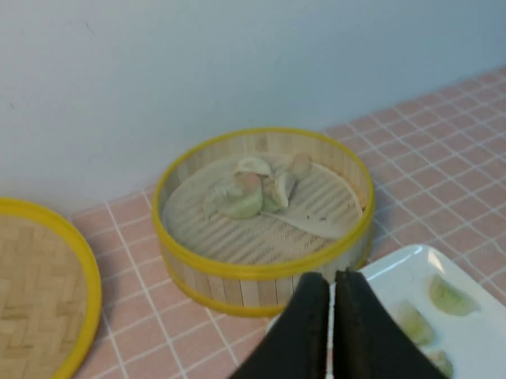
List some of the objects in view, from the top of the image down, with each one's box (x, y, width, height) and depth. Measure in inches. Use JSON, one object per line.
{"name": "round bamboo steamer basket", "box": [152, 128, 223, 189], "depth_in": 19.8}
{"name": "dumpling", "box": [288, 153, 23, 27], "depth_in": 27.0}
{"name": "dumpling", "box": [234, 156, 39, 22], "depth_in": 26.4}
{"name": "dumpling", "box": [275, 171, 21, 37], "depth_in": 25.2}
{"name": "dumpling", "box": [219, 172, 44, 47], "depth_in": 24.0}
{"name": "dumpling", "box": [261, 177, 21, 36], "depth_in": 24.5}
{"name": "dumpling", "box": [429, 274, 50, 42], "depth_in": 21.4}

